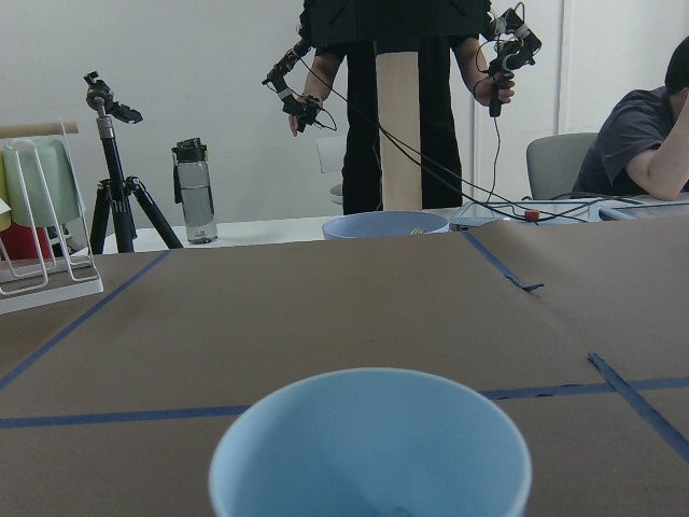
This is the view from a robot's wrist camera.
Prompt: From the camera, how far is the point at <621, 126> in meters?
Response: 1.40

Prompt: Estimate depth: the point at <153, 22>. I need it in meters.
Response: 2.26

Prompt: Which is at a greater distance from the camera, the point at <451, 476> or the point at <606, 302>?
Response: point at <606, 302>

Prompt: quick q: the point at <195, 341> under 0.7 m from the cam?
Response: Yes.

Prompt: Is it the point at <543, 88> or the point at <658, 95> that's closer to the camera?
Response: point at <658, 95>

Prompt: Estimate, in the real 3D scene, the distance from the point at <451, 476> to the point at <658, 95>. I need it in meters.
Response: 1.60

